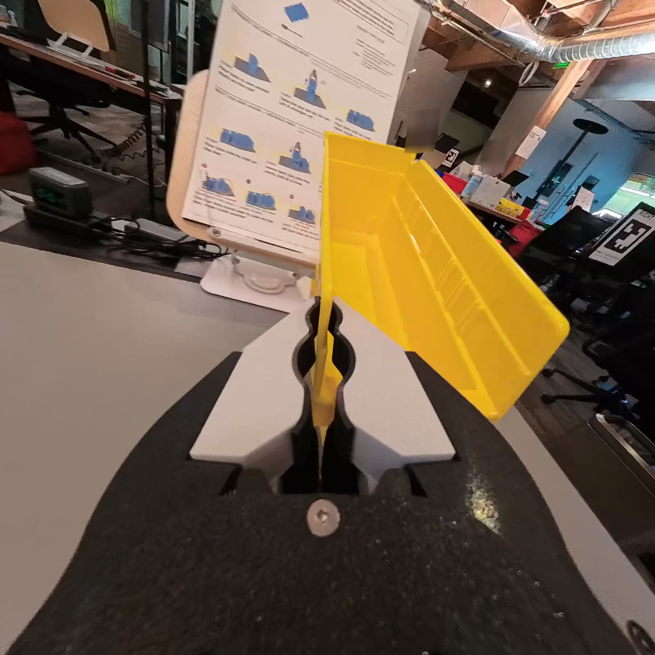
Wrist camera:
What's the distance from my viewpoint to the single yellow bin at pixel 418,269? approx. 25.3cm
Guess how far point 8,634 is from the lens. approx. 17.8cm
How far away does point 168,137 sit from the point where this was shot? approx. 211.8cm
